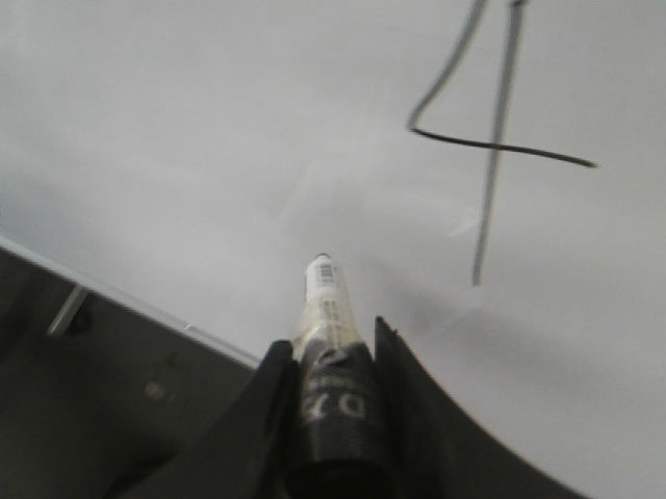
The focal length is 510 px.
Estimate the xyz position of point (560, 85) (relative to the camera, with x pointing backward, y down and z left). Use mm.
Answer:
(-208, -61, -93)

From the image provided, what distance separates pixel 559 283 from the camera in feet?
0.835

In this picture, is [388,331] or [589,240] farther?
[589,240]

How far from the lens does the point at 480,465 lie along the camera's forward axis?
68 mm

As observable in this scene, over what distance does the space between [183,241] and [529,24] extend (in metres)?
0.293

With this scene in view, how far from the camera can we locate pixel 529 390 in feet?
0.996

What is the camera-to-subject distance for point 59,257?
0.520 meters

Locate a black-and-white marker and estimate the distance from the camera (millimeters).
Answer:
(325,296), 138 millimeters

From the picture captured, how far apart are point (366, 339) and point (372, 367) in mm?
267

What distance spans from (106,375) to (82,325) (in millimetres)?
152

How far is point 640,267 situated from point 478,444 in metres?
0.196

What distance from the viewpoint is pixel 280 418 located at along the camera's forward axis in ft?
0.267

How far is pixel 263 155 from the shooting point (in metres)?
0.307

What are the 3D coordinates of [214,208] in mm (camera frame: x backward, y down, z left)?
(-360, -20, 81)

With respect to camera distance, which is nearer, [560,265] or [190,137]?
[560,265]

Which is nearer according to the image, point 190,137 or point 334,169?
point 334,169

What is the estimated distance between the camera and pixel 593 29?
192 mm

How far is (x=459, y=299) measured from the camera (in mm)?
294
